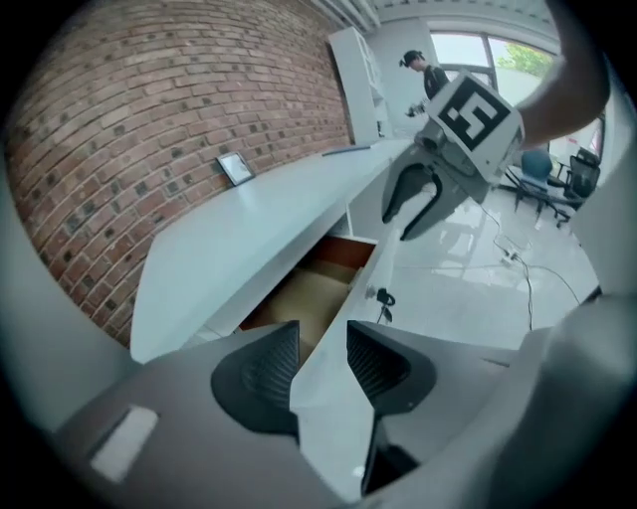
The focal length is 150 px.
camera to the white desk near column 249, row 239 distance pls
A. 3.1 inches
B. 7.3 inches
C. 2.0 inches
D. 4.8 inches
D
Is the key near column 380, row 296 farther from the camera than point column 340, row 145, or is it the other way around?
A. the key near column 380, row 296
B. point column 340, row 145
B
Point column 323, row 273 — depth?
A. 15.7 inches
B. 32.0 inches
A
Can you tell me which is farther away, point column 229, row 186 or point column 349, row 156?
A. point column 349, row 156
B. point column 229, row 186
B
